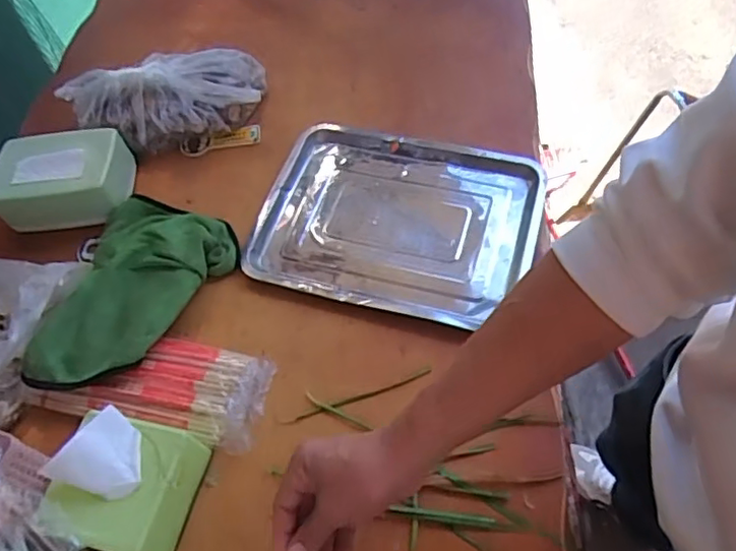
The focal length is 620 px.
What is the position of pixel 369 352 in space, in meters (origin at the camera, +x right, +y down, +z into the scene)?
(0.003, 0.082, 0.693)

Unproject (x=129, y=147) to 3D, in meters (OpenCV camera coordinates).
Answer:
(-0.327, -0.179, 0.854)

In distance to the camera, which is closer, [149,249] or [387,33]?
[149,249]

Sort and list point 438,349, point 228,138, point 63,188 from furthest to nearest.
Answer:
1. point 228,138
2. point 63,188
3. point 438,349

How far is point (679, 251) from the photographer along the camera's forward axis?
1.210ft

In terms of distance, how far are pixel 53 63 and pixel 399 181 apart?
878 millimetres

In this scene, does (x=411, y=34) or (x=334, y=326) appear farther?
(x=411, y=34)

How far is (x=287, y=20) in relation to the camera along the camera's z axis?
1.01 meters

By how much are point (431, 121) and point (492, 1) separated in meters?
0.22

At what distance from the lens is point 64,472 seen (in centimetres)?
57.9

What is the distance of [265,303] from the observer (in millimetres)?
738

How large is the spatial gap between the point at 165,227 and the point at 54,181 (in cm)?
16.6

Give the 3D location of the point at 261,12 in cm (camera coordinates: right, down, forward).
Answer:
(-17.9, -44.8, 102.1)

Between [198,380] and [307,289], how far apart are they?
15.4 cm

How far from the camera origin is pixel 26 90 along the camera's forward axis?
3.840 feet

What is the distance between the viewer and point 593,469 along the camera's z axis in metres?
1.24

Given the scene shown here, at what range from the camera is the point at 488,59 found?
3.056 ft

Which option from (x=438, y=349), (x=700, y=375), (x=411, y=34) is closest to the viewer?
(x=700, y=375)

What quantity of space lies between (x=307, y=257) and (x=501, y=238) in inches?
9.44

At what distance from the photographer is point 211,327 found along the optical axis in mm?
731

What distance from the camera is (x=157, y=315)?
0.70 metres

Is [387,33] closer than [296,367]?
No

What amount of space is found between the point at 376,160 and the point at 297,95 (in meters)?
0.23
